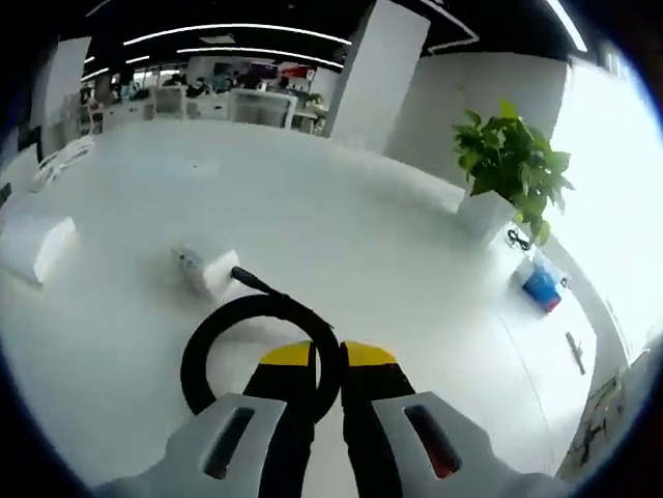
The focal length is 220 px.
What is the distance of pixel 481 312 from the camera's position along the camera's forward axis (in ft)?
0.830

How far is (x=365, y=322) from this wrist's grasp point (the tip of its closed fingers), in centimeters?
6.5

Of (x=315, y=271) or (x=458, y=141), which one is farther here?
(x=458, y=141)

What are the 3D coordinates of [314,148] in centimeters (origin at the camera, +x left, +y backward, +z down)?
(4.7, -63.7, -31.1)

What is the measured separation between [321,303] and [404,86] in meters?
2.423

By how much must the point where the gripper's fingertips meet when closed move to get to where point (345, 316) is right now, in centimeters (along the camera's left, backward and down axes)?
(-0.3, -6.0, 0.5)

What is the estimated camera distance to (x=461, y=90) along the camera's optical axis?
5.044 feet

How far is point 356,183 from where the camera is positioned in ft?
1.582

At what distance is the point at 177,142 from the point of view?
41.6cm

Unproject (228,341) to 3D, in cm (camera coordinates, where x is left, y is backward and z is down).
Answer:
(7.2, -13.5, 6.6)

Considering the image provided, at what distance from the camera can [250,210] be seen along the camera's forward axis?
0.888 ft

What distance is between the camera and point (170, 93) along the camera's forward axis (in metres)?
1.332

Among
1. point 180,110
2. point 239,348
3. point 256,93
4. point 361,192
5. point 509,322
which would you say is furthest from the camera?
point 180,110

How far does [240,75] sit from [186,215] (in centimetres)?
495.8

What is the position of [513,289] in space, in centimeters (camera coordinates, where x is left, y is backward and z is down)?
(-39.8, -34.7, 8.9)

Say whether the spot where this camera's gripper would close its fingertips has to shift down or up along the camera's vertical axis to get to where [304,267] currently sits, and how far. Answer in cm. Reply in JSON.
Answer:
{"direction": "up", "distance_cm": 3.7}

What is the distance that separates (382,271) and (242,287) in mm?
159

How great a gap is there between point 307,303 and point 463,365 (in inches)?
6.95

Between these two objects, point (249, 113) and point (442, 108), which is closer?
point (249, 113)

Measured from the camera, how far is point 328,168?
0.508 metres

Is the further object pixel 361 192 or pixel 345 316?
pixel 361 192

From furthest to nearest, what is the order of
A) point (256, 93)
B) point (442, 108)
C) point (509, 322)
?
1. point (442, 108)
2. point (256, 93)
3. point (509, 322)

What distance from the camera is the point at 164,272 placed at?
0.156 m

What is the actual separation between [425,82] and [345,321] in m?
3.107

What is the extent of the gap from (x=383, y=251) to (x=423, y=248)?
94 millimetres

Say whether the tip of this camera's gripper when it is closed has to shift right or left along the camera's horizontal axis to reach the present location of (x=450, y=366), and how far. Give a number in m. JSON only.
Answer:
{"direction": "right", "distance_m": 0.107}

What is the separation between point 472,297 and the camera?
27.5 cm
